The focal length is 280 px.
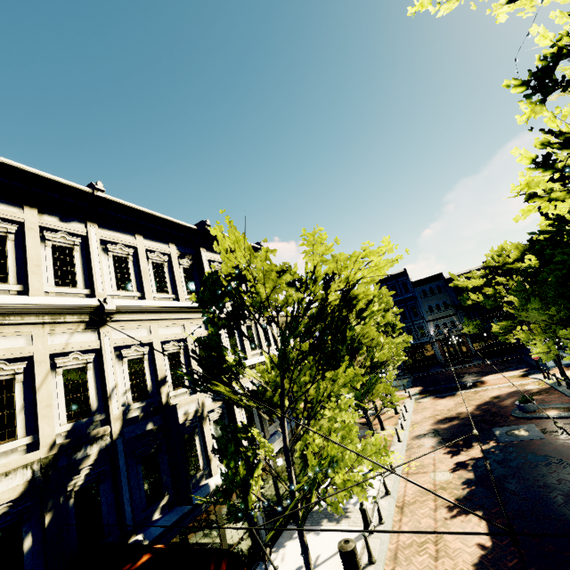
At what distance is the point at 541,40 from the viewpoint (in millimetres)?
6895

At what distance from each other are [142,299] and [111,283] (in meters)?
1.22

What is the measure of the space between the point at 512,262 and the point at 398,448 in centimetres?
1719

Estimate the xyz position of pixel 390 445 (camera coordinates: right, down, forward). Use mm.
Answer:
(6758, 10294, 18250)

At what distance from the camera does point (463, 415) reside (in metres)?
20.2

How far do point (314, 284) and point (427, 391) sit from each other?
26.8 metres

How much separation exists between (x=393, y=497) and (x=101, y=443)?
40.0 ft

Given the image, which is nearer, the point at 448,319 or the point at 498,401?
the point at 498,401

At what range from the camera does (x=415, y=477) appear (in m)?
14.1

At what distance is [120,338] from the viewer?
922 cm

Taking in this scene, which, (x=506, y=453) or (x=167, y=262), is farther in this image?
(x=506, y=453)

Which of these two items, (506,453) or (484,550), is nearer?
(484,550)

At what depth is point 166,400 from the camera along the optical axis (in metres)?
9.92

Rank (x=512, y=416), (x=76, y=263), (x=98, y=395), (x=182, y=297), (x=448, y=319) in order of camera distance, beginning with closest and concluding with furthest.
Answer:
(x=98, y=395), (x=76, y=263), (x=182, y=297), (x=512, y=416), (x=448, y=319)

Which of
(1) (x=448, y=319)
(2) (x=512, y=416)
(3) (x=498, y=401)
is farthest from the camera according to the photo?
(1) (x=448, y=319)

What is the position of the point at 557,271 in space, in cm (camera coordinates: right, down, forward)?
(615, -31, 643)

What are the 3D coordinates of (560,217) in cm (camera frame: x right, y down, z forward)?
(754, -184, 779)

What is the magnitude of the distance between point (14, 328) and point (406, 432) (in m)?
21.5

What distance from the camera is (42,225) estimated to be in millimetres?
8352

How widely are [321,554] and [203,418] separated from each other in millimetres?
6631

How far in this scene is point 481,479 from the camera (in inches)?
495

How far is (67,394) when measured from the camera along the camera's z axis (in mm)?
7648

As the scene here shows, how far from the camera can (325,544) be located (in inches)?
433
